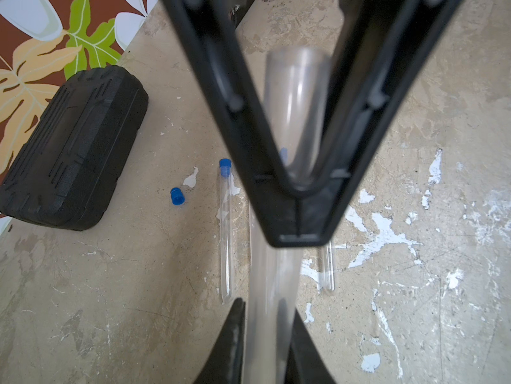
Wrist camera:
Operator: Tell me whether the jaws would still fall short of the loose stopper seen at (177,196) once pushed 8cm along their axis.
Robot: Yes.
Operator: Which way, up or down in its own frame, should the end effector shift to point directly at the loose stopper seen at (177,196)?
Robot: Move the gripper down.
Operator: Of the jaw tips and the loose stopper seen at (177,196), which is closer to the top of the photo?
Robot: The loose stopper seen at (177,196) is nearer the top of the photo than the jaw tips.
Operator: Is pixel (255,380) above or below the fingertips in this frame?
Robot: In the frame, pixel (255,380) is below the fingertips.
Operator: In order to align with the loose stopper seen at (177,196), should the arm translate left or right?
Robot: I'd say left.
